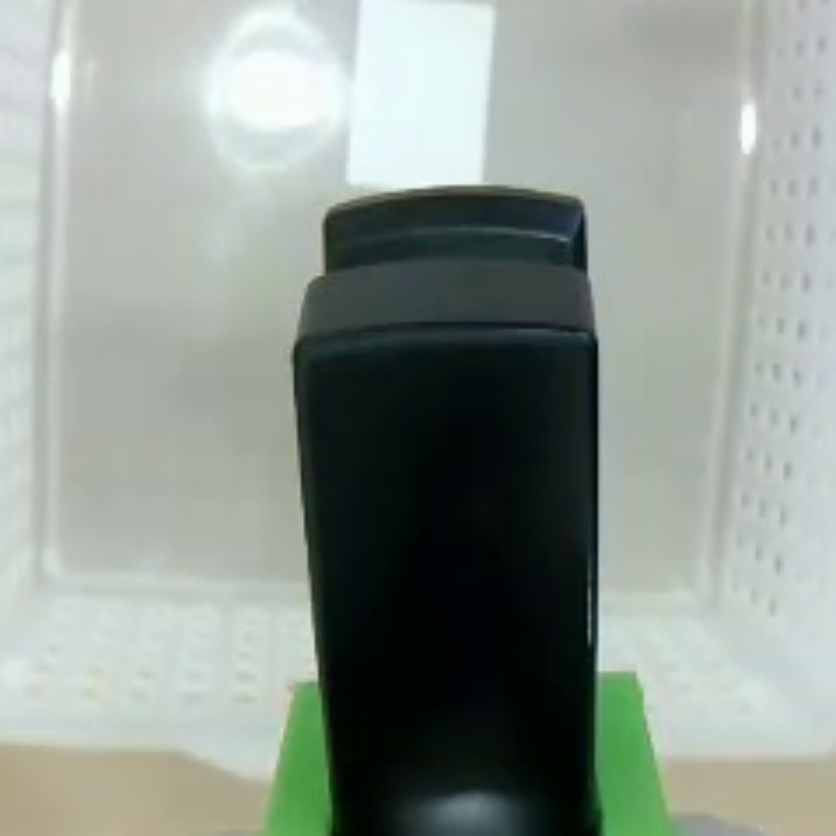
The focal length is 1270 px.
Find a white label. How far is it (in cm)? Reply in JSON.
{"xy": [421, 47], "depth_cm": 32.4}
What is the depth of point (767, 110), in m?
0.330
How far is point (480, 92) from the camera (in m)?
0.328
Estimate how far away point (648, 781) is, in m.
0.123
